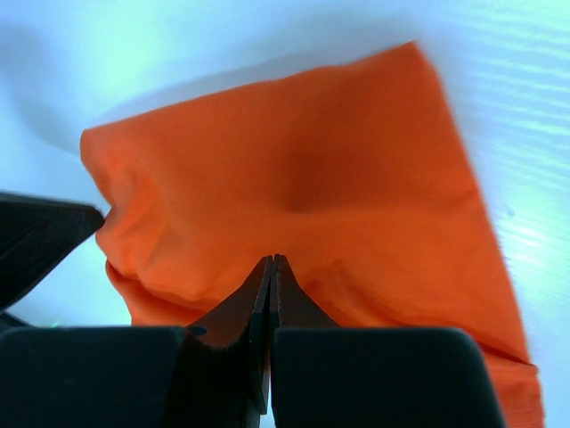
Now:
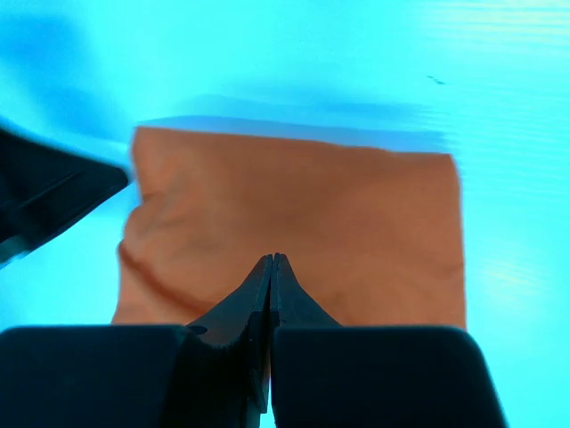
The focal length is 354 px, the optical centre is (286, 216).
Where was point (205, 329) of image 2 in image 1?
on the gripper
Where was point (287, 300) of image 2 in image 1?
on the gripper
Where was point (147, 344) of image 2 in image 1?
on the gripper
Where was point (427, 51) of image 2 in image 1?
out of view
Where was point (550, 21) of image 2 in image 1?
out of view
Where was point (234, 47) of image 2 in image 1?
out of view
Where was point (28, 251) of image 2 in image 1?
moved
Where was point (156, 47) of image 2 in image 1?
out of view
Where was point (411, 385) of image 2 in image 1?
on the gripper
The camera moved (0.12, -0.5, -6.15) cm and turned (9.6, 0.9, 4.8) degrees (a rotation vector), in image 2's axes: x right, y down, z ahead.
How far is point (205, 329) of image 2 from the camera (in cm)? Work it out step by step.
Match in image 1: it moves with the camera, so can't triangulate
Estimated depth ≈ 7.4 cm
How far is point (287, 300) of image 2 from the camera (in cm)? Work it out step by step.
Match in image 1: it moves with the camera, so can't triangulate
Estimated depth ≈ 9.4 cm
